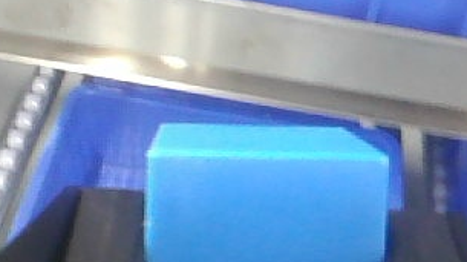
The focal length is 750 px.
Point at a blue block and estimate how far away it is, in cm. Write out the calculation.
Pixel: (267, 218)
Edge pixels: (147, 255), (381, 261)
Apparent size = √((381 - 147)² + (261 - 255)²) = 234 px
True size ≈ 3.3 cm
Depth = focal length × true size / apparent size = 750 × 3.3 / 234 = 10.6 cm
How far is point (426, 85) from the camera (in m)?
0.537
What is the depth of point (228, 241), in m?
0.107
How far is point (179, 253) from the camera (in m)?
0.107
